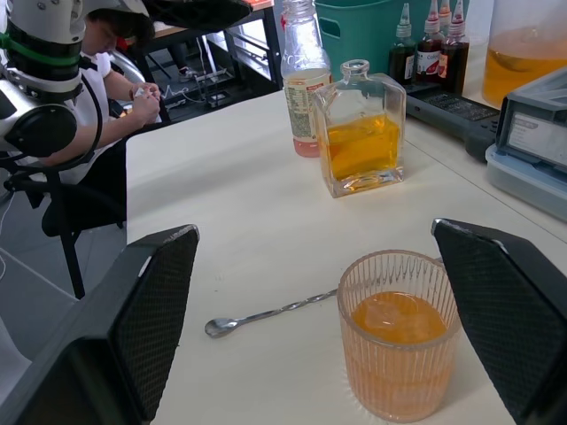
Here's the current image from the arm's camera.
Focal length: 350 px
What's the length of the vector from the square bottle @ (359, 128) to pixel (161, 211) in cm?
26.6 cm
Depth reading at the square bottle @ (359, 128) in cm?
37.4 cm
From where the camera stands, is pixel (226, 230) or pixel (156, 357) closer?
pixel (156, 357)
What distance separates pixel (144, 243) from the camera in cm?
7.6 cm
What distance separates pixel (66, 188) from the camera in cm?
102.6 cm
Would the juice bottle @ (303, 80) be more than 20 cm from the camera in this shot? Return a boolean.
true
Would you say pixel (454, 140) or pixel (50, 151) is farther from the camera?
pixel (454, 140)
